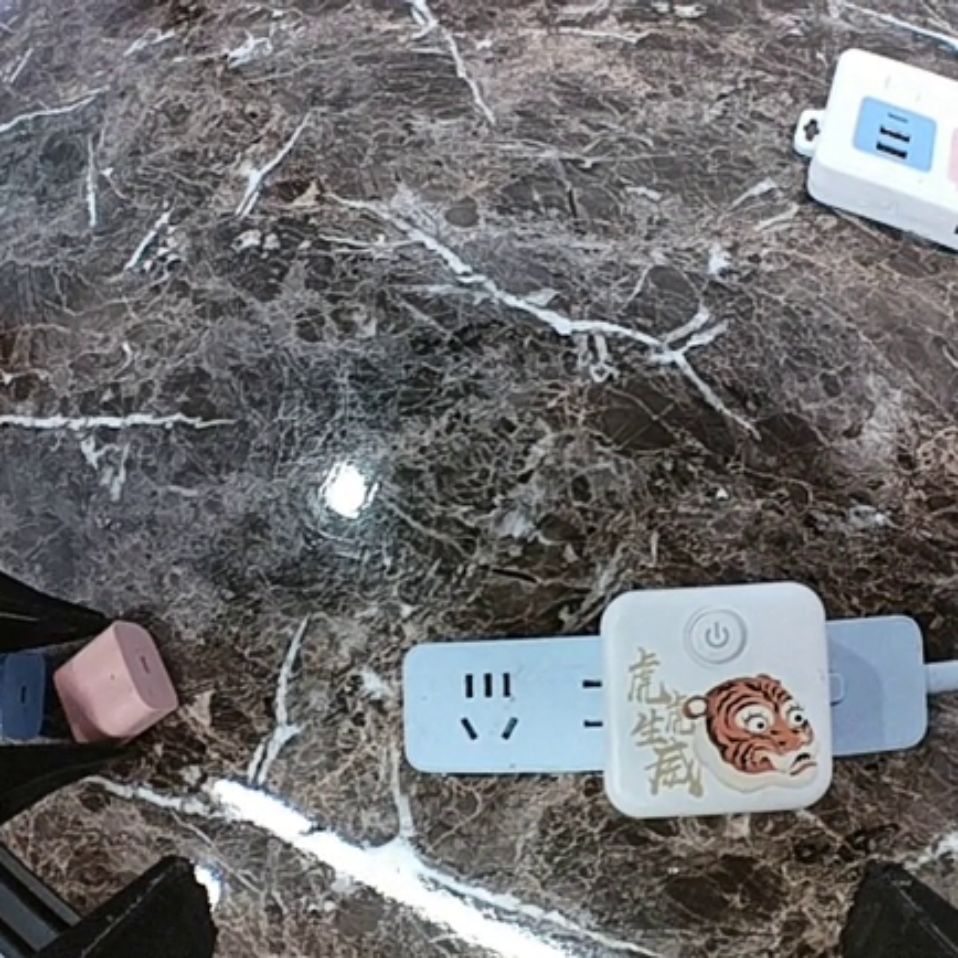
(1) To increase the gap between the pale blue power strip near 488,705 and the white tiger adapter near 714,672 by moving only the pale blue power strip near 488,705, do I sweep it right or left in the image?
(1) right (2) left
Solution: 2
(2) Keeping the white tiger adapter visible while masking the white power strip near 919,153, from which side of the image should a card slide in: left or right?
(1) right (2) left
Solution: 1
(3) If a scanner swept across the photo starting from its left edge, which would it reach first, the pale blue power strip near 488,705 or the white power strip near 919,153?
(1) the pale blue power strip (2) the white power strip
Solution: 1
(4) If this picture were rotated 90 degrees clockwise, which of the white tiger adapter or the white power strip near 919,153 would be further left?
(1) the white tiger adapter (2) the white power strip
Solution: 1
